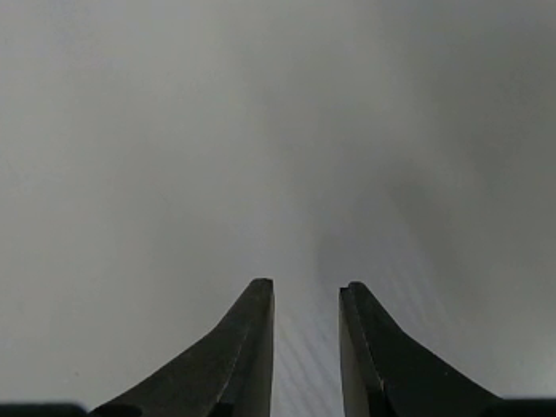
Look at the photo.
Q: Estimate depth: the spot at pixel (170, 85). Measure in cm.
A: 22.0 centimetres
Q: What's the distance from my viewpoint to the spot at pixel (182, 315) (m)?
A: 0.225 metres
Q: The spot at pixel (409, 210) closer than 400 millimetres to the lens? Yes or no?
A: yes
